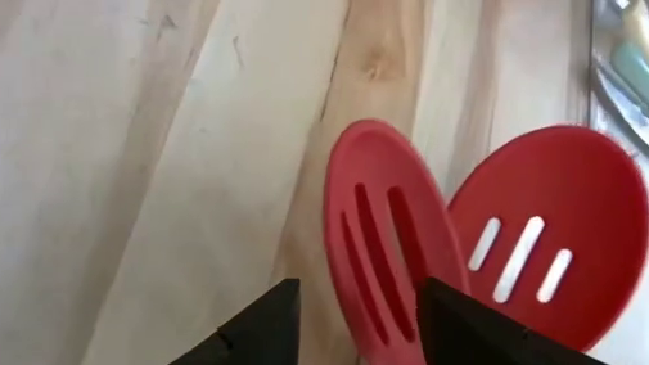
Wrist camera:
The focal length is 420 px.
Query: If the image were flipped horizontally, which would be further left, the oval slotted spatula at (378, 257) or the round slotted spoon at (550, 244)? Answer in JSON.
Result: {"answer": "the round slotted spoon"}
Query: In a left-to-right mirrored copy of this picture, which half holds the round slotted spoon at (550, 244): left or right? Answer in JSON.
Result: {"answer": "left"}
